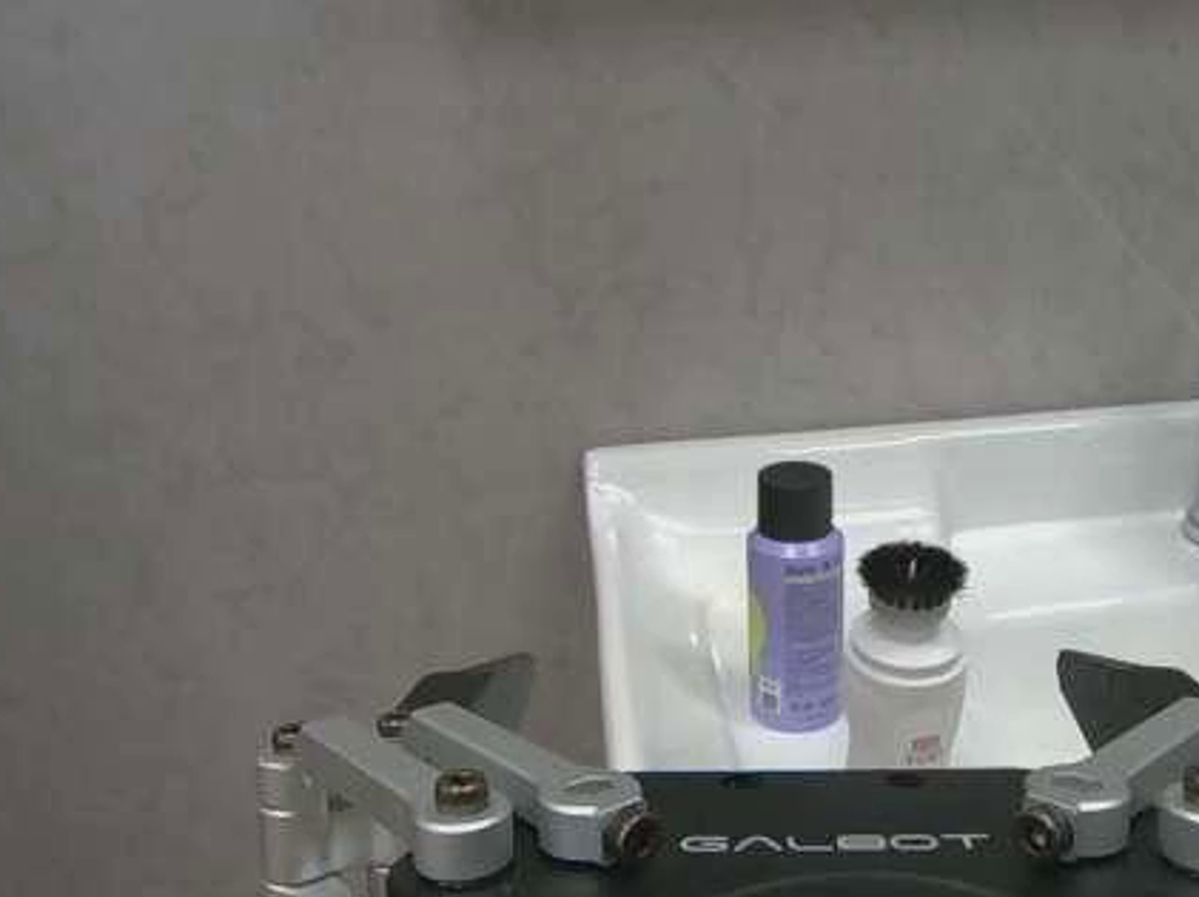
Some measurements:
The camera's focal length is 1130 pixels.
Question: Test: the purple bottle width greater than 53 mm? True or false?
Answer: False.

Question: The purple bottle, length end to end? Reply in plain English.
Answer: A ruler laid along the purple bottle would read about 127 mm.

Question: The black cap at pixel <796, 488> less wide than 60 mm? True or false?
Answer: True.

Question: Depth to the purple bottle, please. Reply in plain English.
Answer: The distance from the camera to the purple bottle is 494 mm.

